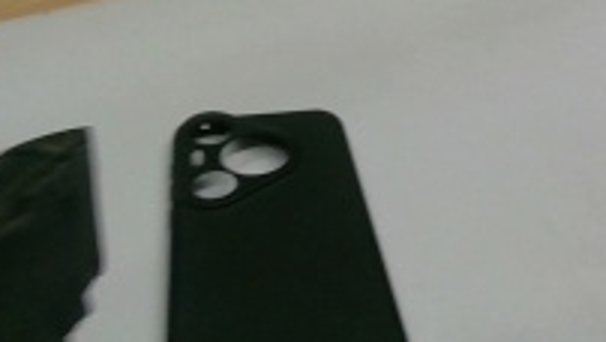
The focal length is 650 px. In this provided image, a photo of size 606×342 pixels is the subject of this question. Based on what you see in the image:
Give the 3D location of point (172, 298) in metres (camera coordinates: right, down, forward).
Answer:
(-0.044, 0.043, 0.223)

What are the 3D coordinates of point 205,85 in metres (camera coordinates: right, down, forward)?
(-0.051, -0.045, 0.340)

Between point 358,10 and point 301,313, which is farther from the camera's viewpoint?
point 358,10

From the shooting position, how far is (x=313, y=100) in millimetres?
329

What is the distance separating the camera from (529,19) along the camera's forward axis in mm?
395

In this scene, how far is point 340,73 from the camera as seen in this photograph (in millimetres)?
348

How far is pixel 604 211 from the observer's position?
0.27 m

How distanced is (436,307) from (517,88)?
0.15m

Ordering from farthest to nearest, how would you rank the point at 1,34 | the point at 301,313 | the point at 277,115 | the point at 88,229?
the point at 1,34 → the point at 277,115 → the point at 301,313 → the point at 88,229

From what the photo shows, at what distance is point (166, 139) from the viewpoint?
30.5 cm

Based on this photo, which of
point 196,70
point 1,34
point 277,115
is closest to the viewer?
point 277,115

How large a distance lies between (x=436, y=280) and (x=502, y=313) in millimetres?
26

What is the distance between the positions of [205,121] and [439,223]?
0.12 meters

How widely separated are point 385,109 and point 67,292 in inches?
9.94

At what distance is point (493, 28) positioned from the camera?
38.6cm

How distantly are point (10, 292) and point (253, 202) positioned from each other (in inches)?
7.32

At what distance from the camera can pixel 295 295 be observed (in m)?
0.22

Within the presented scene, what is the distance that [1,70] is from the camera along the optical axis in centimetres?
35.0

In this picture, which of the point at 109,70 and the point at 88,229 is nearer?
the point at 88,229

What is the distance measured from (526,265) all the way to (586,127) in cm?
10.0

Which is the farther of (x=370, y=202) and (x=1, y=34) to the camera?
(x=1, y=34)

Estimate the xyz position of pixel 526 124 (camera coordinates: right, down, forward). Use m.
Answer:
(0.108, -0.023, 0.314)

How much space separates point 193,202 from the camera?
0.26 metres
